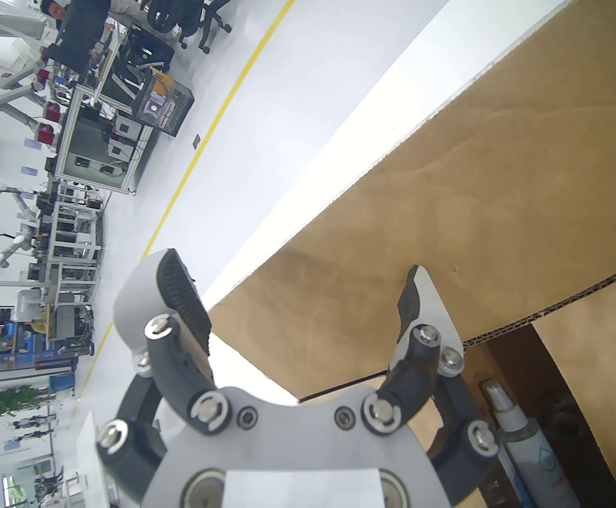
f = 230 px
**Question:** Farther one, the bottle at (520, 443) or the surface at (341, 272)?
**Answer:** the bottle at (520, 443)

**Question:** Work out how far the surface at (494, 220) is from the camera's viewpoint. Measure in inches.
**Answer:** about 4.1 in

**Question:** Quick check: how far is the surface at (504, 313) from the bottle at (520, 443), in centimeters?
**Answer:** about 19.2 cm

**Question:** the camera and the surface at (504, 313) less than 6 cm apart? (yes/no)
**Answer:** no

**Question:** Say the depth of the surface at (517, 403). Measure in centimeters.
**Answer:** about 21.7 cm

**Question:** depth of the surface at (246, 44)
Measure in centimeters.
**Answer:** about 178.4 cm

